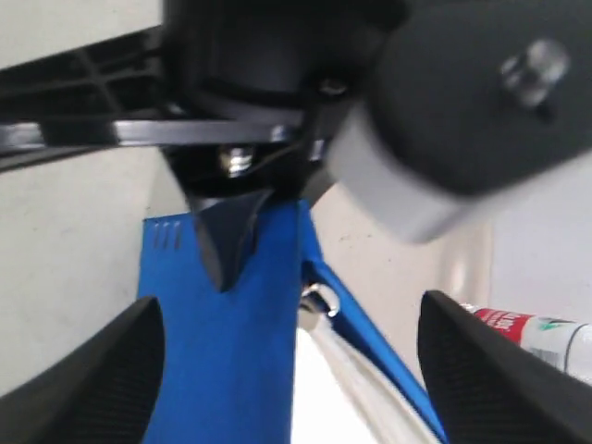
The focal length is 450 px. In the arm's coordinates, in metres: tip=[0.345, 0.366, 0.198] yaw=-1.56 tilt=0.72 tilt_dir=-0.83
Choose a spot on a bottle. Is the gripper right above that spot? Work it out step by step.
Bottle: at (558, 341)
Where the gripper would land: (109, 275)
Gap right in the image ~ 0.285 m
Gap up in the image ~ -0.044 m
Image right, in the arm's axes = (cos(yaw), sin(yaw)) = (cos(-1.56), sin(-1.56)) = (0.011, -1.000)
Image up, in the arm's axes = (-sin(yaw), cos(yaw)) = (1.000, 0.011)
Move = gap right * image right + gap up * image up = 0.285 * (0.011, -1.000) + (-0.044) * (1.000, 0.011) = (-0.041, -0.285) m
Goal = tip + move = (0.345, 0.366) + (-0.041, -0.285) = (0.304, 0.081) m
Distance to move = sqrt((-0.041)**2 + (-0.285)**2) = 0.288 m
Lined up (within 0.02 m)? 0.288 >= 0.02, so no
